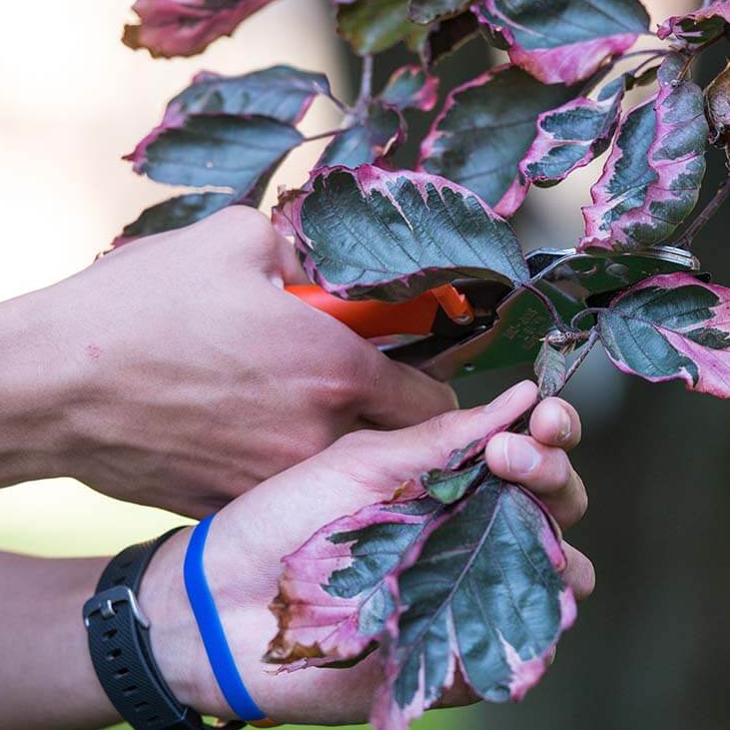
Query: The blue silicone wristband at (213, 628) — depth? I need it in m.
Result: 0.587 m
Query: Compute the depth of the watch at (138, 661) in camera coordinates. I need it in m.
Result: 0.625 m
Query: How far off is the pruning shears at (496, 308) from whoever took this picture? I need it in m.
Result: 0.562 m
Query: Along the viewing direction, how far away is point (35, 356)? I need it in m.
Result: 0.571 m
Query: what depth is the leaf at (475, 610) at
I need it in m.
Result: 0.453 m
